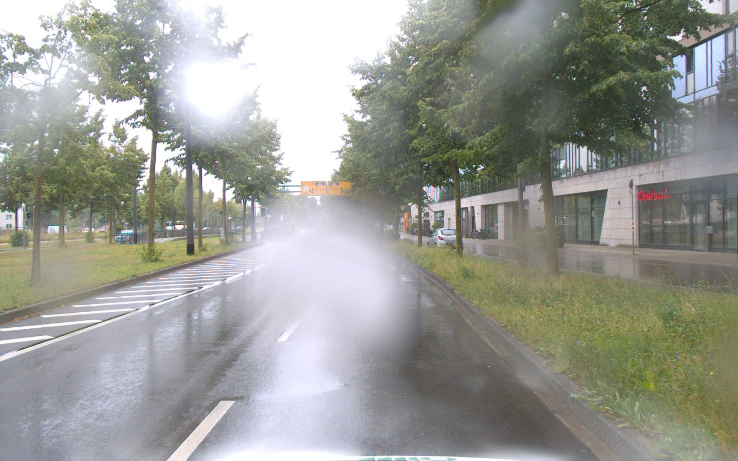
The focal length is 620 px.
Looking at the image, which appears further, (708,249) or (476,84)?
(708,249)

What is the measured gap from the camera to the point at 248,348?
810cm

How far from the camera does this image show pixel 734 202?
2876cm

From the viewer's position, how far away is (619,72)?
1273 centimetres

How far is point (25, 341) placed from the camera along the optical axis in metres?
8.84

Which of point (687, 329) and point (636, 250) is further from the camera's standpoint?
point (636, 250)

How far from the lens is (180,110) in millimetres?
25840

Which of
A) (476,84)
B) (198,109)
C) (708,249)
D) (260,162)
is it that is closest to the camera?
(476,84)

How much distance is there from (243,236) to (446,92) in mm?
34575

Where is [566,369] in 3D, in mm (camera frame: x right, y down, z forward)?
(1944, 1384, 6291)

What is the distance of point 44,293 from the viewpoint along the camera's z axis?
483 inches

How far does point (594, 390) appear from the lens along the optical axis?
5272 mm

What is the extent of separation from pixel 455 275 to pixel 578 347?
34.1ft

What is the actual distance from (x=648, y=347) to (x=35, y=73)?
13.8 meters

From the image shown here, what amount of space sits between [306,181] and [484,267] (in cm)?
6140

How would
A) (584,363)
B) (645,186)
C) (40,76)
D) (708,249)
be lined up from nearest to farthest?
(584,363)
(40,76)
(708,249)
(645,186)

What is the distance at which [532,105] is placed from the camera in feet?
55.3

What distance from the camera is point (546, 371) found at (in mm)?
6460

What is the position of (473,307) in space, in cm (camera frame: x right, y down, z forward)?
(180, 141, 1140)

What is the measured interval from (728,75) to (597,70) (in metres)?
21.0

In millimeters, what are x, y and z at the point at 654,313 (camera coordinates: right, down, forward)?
(3692, 1092, 8194)

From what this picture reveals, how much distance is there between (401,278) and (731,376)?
179 ft

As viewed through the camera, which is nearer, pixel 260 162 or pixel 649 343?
pixel 649 343
